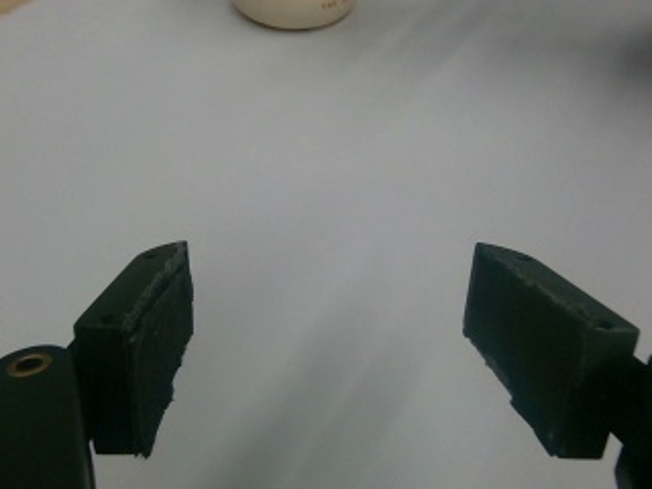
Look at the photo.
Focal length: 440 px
camera distance: pixel <178, 416> less than pixel <196, 76>?
yes
camera distance: pixel <33, 263> less than pixel <198, 465>?
no
what is distance between pixel <463, 141> and pixel <447, 184>
Use centimetres.
3.9
What's the depth of pixel <379, 109> in this frame in centimetres?
28.2
Could you estimate how far pixel <463, 141> is from the camera in centimetres?
27.1
How far off is pixel <447, 184> from whoever took this picture in centimetres?
25.0
Distance, pixel <379, 109> to pixel <196, 76> in centimetres?
12.3
Distance, pixel <33, 263> to pixel <178, 416> in centimetres?
10.4
